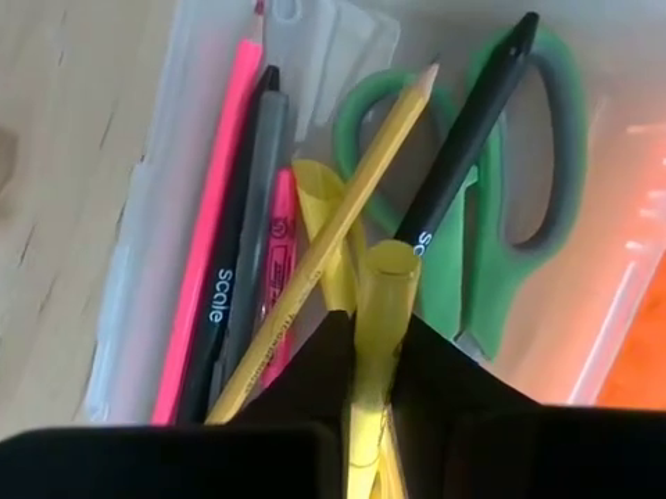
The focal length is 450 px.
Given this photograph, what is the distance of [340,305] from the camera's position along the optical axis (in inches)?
5.41

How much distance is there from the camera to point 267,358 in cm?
14.0

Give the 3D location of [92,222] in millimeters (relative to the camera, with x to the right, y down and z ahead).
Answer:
(-82, -9, 150)

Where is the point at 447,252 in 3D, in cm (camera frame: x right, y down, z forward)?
(3.4, 0.1, 13.5)

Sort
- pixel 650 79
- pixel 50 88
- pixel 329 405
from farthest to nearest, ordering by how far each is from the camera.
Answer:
pixel 50 88 > pixel 650 79 > pixel 329 405

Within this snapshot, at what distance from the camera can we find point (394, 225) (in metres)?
0.14

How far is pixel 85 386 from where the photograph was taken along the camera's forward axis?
0.16 meters

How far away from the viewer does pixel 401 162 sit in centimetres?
13.6

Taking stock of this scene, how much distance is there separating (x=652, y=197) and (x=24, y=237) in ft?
0.64

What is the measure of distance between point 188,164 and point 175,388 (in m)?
0.07

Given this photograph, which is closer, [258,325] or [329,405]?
[329,405]

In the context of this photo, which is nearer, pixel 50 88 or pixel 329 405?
pixel 329 405

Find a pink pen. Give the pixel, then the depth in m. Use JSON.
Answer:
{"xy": [208, 236], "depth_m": 0.141}

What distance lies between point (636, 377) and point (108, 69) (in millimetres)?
203

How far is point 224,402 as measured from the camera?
0.464 ft

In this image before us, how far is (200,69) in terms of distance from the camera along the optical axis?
140 mm

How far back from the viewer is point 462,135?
0.409ft

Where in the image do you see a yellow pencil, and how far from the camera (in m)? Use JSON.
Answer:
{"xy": [342, 222], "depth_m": 0.131}

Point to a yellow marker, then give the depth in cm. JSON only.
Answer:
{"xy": [372, 347], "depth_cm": 8.5}

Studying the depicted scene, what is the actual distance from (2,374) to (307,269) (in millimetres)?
123
